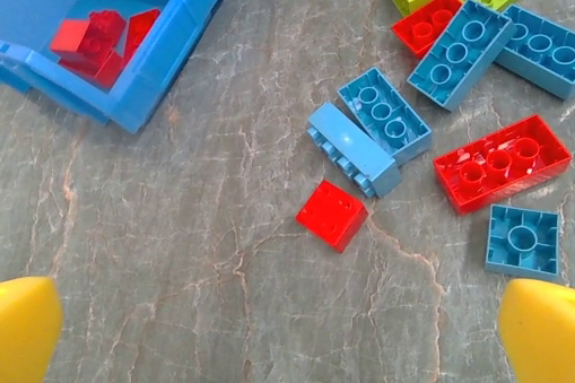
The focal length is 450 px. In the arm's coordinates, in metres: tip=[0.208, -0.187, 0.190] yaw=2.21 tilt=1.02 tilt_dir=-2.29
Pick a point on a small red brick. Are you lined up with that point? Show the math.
Small red brick: pixel (331, 214)
Spot straight below the gripper: (390, 357)
Offset right in the picture ≈ -0.023 m
Offset up in the picture ≈ 0.078 m
Picture right, in the arm's axes = (cos(yaw), sin(yaw)) = (cos(2.21), sin(2.21)) = (-0.597, 0.803)
Picture up, in the arm's axes = (-sin(yaw), cos(yaw)) = (-0.803, -0.597)
Move = offset right * picture right + offset up * picture up = -0.023 * (-0.597, 0.803) + 0.078 * (-0.803, -0.597) = (-0.049, -0.065) m
New position = tip + move = (0.208, -0.187) + (-0.049, -0.065) = (0.159, -0.252) m
Distance to move = sqrt((-0.049)^2 + (-0.065)^2) = 0.081 m
Lined up (within 0.02 m)? 0.081 >= 0.02, so no
